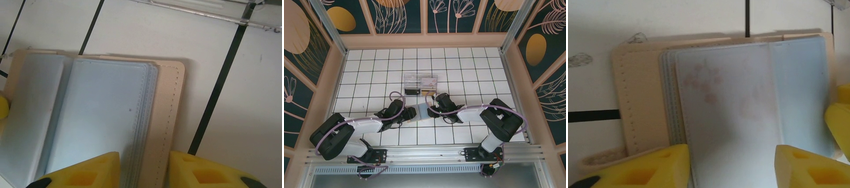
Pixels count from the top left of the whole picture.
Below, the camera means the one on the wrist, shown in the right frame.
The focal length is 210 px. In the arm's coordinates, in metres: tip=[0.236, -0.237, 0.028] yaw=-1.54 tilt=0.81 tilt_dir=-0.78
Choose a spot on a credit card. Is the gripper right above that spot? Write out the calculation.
Credit card: pixel (720, 103)
Spot straight below the gripper: (716, 147)
Gap right in the image ~ 0.002 m
Gap up in the image ~ 0.022 m
Image right, in the arm's axes = (cos(yaw), sin(yaw)) = (cos(-1.54), sin(-1.54)) = (0.031, -1.000)
Image up, in the arm's axes = (-sin(yaw), cos(yaw)) = (1.000, 0.031)
Move = gap right * image right + gap up * image up = 0.002 * (0.031, -1.000) + 0.022 * (1.000, 0.031) = (0.022, -0.001) m
Goal = tip + move = (0.236, -0.237) + (0.022, -0.001) = (0.258, -0.238) m
Distance to move = sqrt(0.022**2 + (-0.001)**2) = 0.022 m
Lined up (within 0.02 m)? 0.022 >= 0.02, so no
